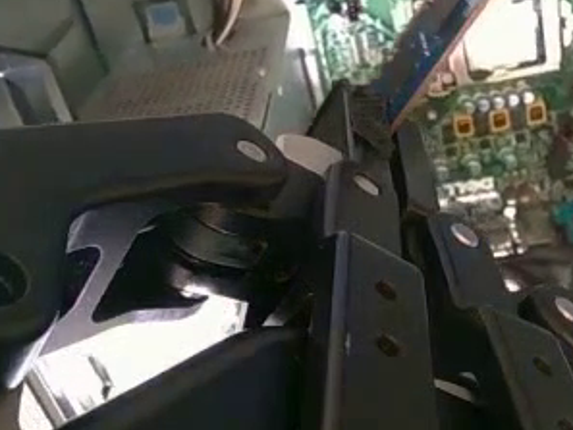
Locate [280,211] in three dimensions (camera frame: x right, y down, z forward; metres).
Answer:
(-0.001, -0.001, 0.111)

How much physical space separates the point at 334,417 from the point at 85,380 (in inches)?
9.18

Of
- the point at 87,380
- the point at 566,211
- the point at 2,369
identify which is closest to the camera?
the point at 2,369

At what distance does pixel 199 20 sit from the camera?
1.221 feet

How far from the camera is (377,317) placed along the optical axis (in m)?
0.086

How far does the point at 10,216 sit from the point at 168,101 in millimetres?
239

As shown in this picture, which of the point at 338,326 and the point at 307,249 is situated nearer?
the point at 338,326

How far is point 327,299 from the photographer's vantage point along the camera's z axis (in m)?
0.087

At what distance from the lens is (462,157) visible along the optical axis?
39.4 cm

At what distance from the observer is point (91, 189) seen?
0.088 metres

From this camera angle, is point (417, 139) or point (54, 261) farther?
point (417, 139)

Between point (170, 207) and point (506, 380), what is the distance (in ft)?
0.152

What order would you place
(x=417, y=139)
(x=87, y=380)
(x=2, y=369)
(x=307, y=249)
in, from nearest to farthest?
(x=2, y=369)
(x=307, y=249)
(x=417, y=139)
(x=87, y=380)

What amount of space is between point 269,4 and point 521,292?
11.10 inches

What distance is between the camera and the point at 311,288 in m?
0.094

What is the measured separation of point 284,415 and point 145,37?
0.329 m

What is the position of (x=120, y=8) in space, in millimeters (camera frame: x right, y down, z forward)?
(-81, -101, 374)

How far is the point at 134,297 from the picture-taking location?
105 mm

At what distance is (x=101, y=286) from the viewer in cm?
9.9

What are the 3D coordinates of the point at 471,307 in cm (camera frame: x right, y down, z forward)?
(2.4, 1.2, 9.9)

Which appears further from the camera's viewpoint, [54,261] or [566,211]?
[566,211]

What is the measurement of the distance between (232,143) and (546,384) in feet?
0.175

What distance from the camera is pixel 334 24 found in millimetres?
359
